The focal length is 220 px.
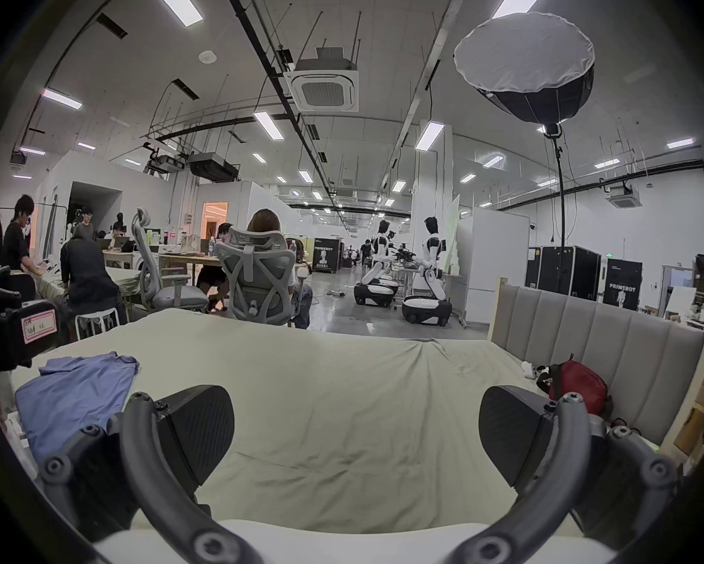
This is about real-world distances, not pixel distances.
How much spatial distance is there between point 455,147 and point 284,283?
684.9 centimetres

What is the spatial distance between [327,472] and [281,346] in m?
0.64

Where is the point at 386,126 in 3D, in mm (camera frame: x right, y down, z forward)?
(982, -4538, 5458)

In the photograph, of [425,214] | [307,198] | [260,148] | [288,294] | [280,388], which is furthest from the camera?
[307,198]

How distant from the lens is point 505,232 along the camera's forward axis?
274.1 cm

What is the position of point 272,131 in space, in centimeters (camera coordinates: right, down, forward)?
(-168.1, -311.9, 379.5)

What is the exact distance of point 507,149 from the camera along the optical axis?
5119 mm

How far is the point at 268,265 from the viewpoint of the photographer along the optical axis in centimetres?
124.9

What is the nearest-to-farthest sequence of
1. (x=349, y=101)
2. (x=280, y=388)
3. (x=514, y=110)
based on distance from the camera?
(x=280, y=388)
(x=514, y=110)
(x=349, y=101)

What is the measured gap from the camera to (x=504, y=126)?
4.07 m

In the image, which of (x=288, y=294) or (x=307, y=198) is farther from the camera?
(x=307, y=198)

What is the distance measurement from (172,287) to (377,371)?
6.319 ft

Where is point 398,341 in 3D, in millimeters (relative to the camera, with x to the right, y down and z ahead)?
(237, 305, 1099)

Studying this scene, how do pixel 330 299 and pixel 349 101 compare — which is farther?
pixel 330 299

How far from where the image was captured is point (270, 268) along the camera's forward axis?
1271 millimetres

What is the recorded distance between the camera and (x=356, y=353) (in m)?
0.93

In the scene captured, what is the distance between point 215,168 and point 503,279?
23.892 feet

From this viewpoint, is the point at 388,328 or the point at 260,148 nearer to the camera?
the point at 388,328

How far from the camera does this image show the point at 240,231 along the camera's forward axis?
114.6 centimetres

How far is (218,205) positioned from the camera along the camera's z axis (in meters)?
6.29

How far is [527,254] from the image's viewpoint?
269.8 centimetres

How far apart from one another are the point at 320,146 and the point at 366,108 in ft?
7.71

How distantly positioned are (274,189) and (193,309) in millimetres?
7061
